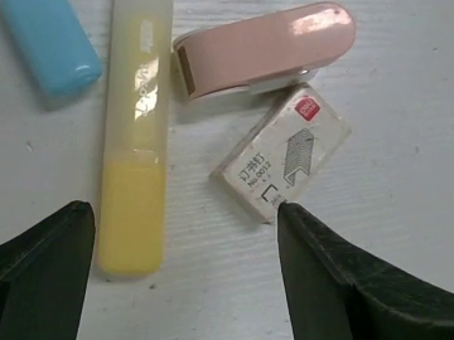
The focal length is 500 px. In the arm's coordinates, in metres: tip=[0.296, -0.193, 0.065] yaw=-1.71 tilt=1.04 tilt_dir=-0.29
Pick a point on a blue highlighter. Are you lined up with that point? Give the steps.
Blue highlighter: at (51, 37)
Spot straight below the gripper: (164, 213)
Offset right in the picture ≈ -0.042 m
Offset up in the picture ≈ 0.065 m
Picture right, in the arm's axes = (cos(yaw), sin(yaw)) = (cos(-1.71), sin(-1.71)) = (-0.139, -0.990)
Picture up, in the arm's axes = (-sin(yaw), cos(yaw)) = (0.990, -0.139)
Move = offset right × picture right + offset up × picture up = -0.042 × (-0.139, -0.990) + 0.065 × (0.990, -0.139) = (0.070, 0.033) m
New position = tip + move = (0.296, -0.193) + (0.070, 0.033) = (0.366, -0.160) m
Distance to move = √(0.070² + 0.033²) = 0.077 m
Lined up (within 0.02 m)? 0.077 ≥ 0.02, so no
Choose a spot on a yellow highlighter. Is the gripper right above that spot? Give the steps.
Yellow highlighter: at (134, 164)
Spot straight below the gripper: (164, 213)
Offset right in the picture ≈ -0.012 m
Offset up in the picture ≈ 0.019 m
Picture right, in the arm's axes = (cos(yaw), sin(yaw)) = (cos(-1.71), sin(-1.71)) = (-0.139, -0.990)
Picture up, in the arm's axes = (-sin(yaw), cos(yaw)) = (0.990, -0.139)
Move = offset right × picture right + offset up × picture up = -0.012 × (-0.139, -0.990) + 0.019 × (0.990, -0.139) = (0.020, 0.009) m
New position = tip + move = (0.296, -0.193) + (0.020, 0.009) = (0.316, -0.184) m
Distance to move = √(0.020² + 0.009²) = 0.022 m
Lined up (within 0.02 m)? 0.022 ≥ 0.02, so no
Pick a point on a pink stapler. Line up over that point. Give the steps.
Pink stapler: at (266, 53)
Spot straight below the gripper: (164, 213)
Offset right in the picture ≈ 0.034 m
Offset up in the picture ≈ 0.058 m
Picture right, in the arm's axes = (cos(yaw), sin(yaw)) = (cos(-1.71), sin(-1.71)) = (-0.139, -0.990)
Picture up, in the arm's axes = (-sin(yaw), cos(yaw)) = (0.990, -0.139)
Move = offset right × picture right + offset up × picture up = 0.034 × (-0.139, -0.990) + 0.058 × (0.990, -0.139) = (0.053, -0.042) m
New position = tip + move = (0.296, -0.193) + (0.053, -0.042) = (0.349, -0.235) m
Distance to move = √(0.053² + (-0.042)²) = 0.068 m
Lined up before the move (within 0.02 m)? 0.068 ≥ 0.02, so no
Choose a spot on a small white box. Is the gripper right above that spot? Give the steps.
Small white box: at (269, 169)
Spot straight below the gripper: (164, 213)
Offset right in the picture ≈ 0.042 m
Offset up in the picture ≈ 0.018 m
Picture right, in the arm's axes = (cos(yaw), sin(yaw)) = (cos(-1.71), sin(-1.71)) = (-0.139, -0.990)
Picture up, in the arm's axes = (-sin(yaw), cos(yaw)) = (0.990, -0.139)
Move = offset right × picture right + offset up × picture up = 0.042 × (-0.139, -0.990) + 0.018 × (0.990, -0.139) = (0.012, -0.044) m
New position = tip + move = (0.296, -0.193) + (0.012, -0.044) = (0.308, -0.237) m
Distance to move = √(0.012² + (-0.044)²) = 0.046 m
Lined up (within 0.02 m)? 0.046 ≥ 0.02, so no
